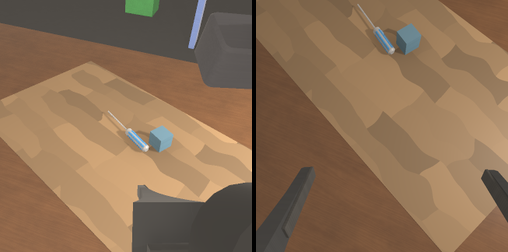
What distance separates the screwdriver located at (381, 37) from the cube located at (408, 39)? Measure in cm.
~5.5 centimetres
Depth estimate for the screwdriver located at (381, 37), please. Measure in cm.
~32.9 centimetres
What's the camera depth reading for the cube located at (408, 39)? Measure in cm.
~30.6 centimetres
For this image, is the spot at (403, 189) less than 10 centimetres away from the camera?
nope
